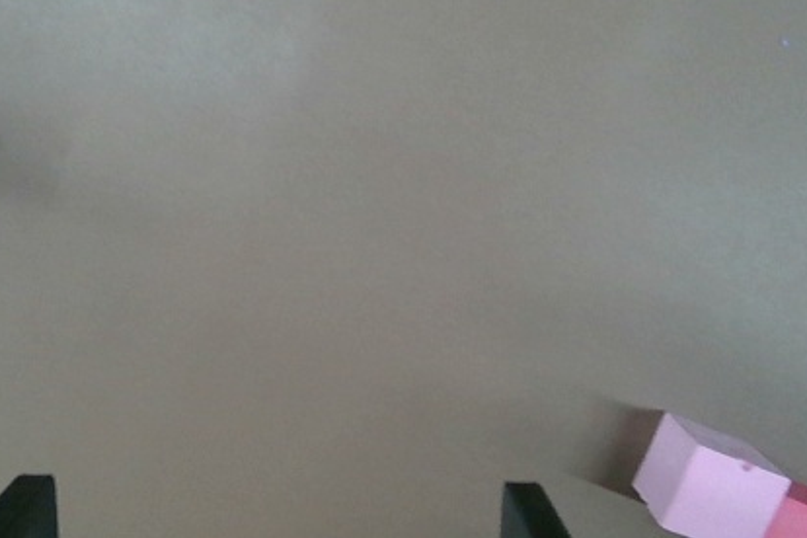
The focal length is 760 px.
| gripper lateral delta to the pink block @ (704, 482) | 24.4 centimeters right. |
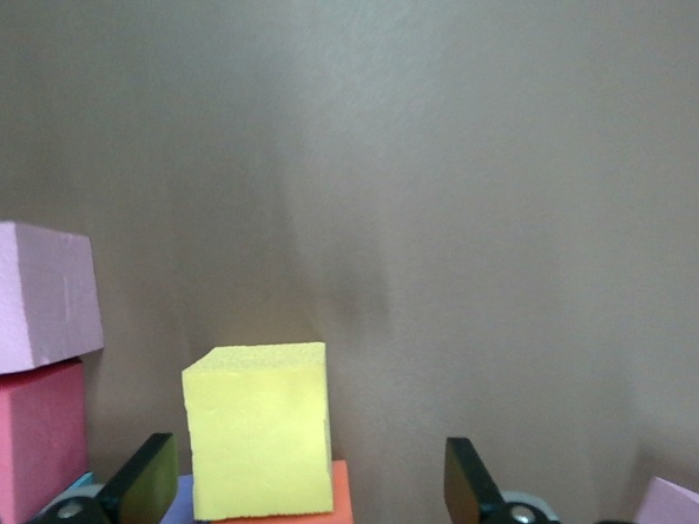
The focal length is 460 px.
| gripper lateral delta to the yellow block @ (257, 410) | 2.0 centimeters left. |
